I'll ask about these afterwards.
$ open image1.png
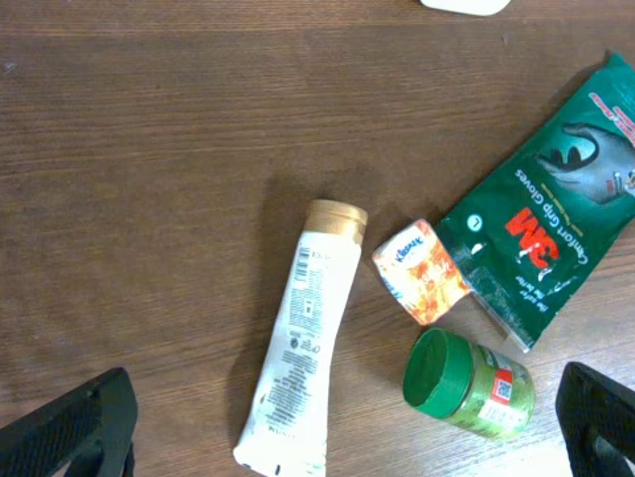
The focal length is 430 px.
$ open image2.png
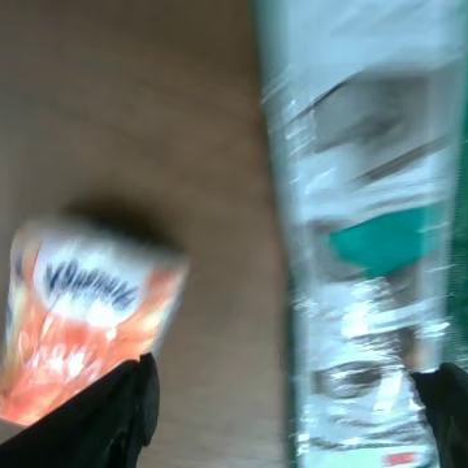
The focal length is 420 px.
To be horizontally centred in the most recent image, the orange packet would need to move right.
